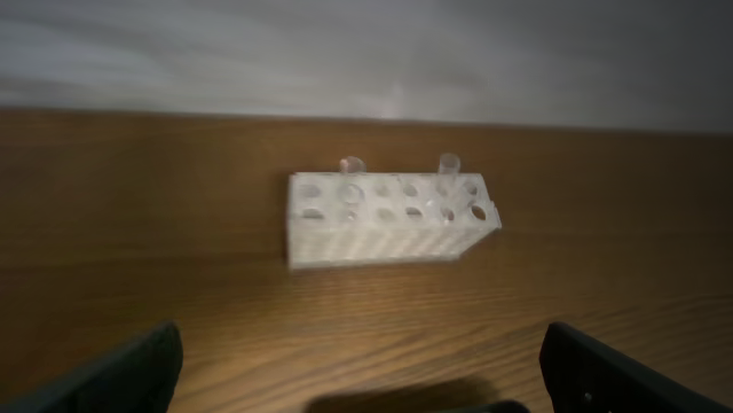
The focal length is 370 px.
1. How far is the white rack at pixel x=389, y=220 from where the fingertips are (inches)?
Approx. 8.6 inches.
